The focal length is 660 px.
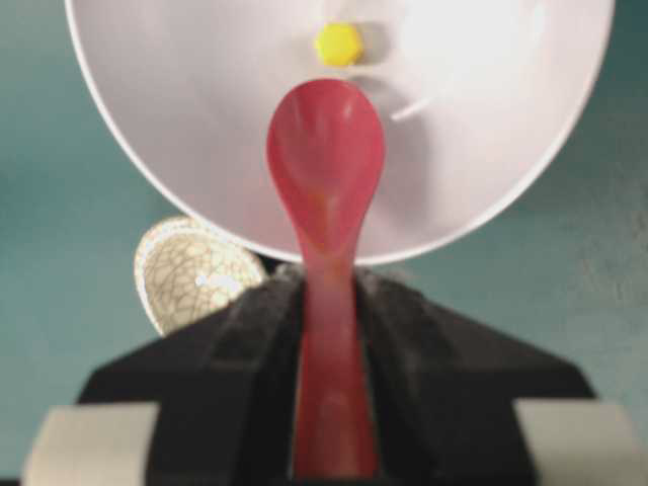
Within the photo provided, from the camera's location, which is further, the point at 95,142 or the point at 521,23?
the point at 95,142

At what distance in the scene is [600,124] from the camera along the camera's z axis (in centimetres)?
22.0

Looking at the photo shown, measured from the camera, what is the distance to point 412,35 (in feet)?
0.70

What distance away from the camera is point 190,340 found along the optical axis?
0.10 meters

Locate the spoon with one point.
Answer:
(326, 161)

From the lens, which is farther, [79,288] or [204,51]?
[79,288]

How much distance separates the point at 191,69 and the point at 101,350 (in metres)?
0.20

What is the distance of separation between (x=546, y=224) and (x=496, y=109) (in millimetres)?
67

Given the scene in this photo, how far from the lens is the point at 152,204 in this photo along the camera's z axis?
29.8cm

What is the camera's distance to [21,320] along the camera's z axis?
1.197ft

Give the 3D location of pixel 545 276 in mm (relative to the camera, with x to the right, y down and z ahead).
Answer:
(86, 9, 252)

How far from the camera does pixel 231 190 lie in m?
0.22

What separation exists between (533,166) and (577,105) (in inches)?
0.71

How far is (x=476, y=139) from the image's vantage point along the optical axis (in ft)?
0.64

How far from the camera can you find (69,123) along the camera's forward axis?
291 mm

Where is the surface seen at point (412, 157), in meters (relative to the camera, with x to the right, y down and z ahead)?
(0.030, -0.031, 0.213)

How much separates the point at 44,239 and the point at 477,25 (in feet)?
0.77

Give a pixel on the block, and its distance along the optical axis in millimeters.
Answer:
(338, 43), 209 millimeters

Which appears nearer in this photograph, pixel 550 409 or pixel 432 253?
pixel 550 409
